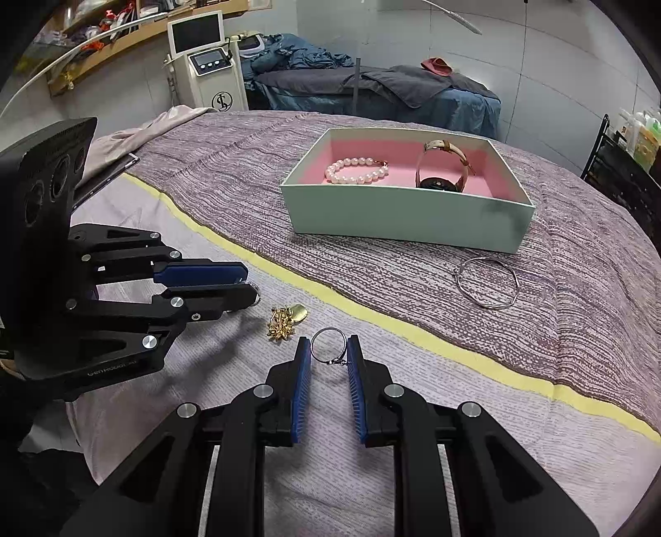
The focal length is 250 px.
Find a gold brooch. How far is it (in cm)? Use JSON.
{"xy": [283, 319], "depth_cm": 15.6}
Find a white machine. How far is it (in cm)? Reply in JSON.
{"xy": [205, 88], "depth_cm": 99.4}
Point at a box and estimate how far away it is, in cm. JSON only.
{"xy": [490, 215], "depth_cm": 15.4}
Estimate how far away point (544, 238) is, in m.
0.175
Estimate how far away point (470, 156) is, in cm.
24.5
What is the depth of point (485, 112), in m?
0.702
